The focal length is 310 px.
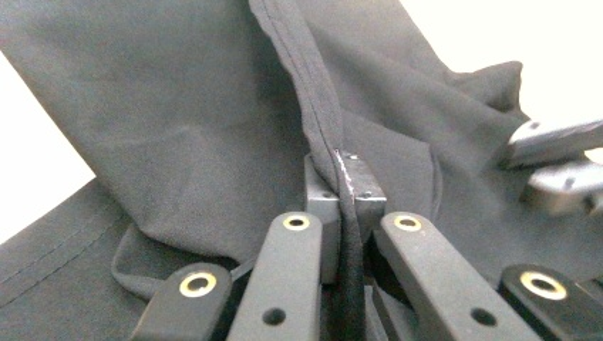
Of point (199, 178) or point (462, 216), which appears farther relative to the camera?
point (462, 216)

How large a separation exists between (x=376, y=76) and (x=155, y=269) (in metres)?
0.141

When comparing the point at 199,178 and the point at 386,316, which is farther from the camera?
the point at 199,178

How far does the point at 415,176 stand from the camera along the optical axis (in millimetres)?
153

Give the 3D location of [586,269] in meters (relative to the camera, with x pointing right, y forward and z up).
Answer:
(0.161, 0.173, -0.056)

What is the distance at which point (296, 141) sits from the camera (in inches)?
5.44

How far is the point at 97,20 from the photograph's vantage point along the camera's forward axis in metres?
0.113

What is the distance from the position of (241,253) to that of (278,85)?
0.081 meters

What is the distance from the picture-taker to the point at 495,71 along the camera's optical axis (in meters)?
0.201

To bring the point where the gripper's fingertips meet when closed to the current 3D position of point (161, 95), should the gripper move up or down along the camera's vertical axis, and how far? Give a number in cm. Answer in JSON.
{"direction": "up", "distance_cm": 3.2}

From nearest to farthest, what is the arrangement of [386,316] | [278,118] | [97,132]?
1. [386,316]
2. [97,132]
3. [278,118]

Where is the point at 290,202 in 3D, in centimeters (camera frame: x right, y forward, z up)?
(-0.4, 12.5, -1.3)

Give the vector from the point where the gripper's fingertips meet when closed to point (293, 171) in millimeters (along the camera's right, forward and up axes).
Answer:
(-13, 20, 2)

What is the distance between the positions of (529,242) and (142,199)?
0.191 meters

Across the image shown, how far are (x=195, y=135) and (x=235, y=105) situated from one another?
0.025m

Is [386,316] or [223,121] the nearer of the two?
[386,316]

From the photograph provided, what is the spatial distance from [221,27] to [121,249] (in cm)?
10.4

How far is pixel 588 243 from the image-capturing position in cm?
18.2

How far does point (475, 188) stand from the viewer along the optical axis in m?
0.177

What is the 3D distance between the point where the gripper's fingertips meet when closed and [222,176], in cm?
4.2

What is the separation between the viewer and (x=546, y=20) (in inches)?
11.65

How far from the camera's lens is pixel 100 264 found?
0.100 meters

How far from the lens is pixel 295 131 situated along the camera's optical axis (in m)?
0.140

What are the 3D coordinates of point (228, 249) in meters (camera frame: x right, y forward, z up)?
(-0.025, 0.105, -0.027)

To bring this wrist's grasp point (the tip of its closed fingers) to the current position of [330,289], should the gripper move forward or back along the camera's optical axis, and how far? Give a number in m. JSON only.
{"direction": "back", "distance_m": 0.026}

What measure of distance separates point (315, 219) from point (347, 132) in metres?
0.092

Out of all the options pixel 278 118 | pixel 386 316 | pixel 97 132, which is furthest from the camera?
pixel 278 118
